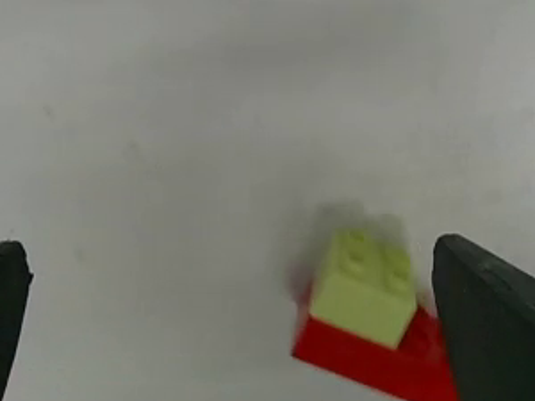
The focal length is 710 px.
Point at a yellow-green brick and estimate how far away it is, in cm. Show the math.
Pixel: (362, 289)
Edge pixels: (322, 267), (415, 306)
Span in pixels = sqrt((415 - 322)^2 + (306 - 267)^2) = 101 px
True span ≈ 3.3 cm
Distance from the camera = focal length * true span / span in pixels = 710 * 3.3 / 101 = 23.2 cm
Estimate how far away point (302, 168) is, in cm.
25.4
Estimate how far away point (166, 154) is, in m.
0.259
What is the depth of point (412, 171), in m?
0.248
